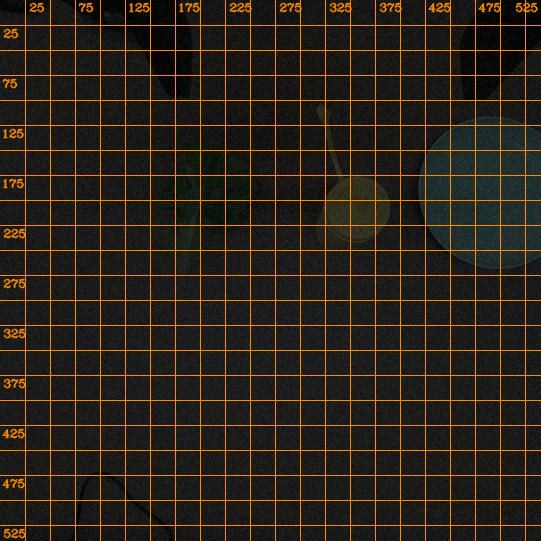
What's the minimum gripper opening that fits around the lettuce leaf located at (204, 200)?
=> 140 millimetres
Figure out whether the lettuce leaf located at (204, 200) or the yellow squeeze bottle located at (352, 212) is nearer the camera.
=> the yellow squeeze bottle
